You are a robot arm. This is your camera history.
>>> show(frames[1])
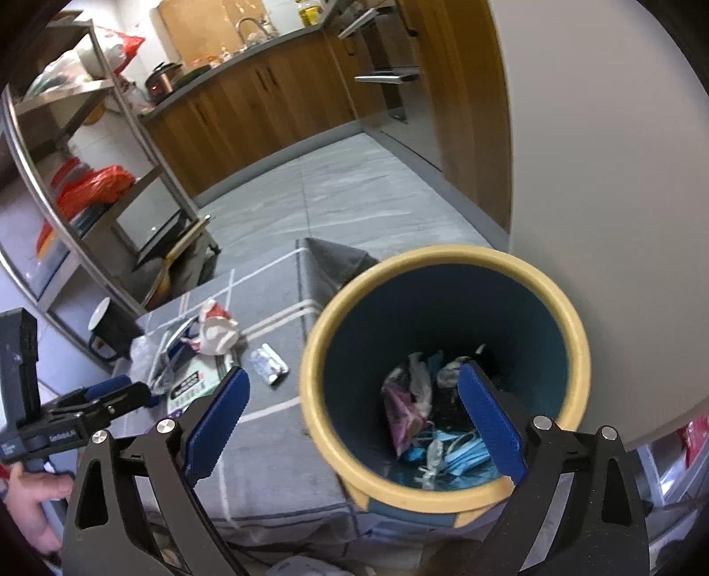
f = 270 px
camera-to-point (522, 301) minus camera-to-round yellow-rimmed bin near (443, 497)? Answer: My estimate is 10.8 centimeters.
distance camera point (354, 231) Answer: I'd say 81.4 centimeters.
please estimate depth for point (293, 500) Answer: About 18.8 centimeters.
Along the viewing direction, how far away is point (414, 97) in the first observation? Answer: I'd estimate 58.5 centimeters.
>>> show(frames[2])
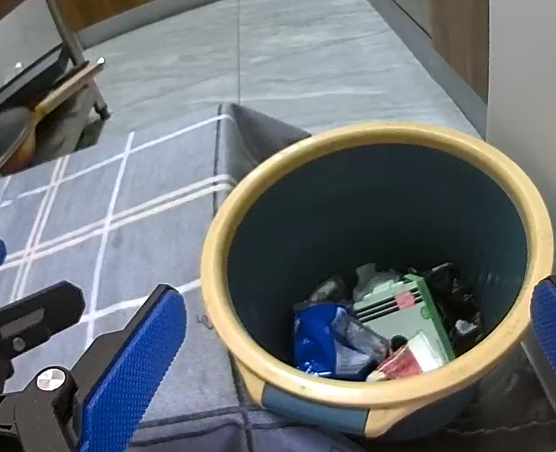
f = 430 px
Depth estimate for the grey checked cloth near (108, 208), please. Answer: The grey checked cloth near (108, 208) sits about 46.7 centimeters away.
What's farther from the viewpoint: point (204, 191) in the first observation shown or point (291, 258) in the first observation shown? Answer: Point (204, 191) in the first observation shown lies farther out.
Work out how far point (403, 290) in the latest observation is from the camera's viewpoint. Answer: That's 38.2 centimeters.
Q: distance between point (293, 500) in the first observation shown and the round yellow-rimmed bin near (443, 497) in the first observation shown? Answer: Around 13.4 centimeters.
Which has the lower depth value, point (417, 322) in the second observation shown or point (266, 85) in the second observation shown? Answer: Should be point (417, 322) in the second observation shown.
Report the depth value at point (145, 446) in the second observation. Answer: About 28.2 centimeters.
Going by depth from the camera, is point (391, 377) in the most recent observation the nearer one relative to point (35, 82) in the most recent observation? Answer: Yes.
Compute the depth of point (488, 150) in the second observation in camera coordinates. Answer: Point (488, 150) in the second observation sits about 31.3 centimeters away.
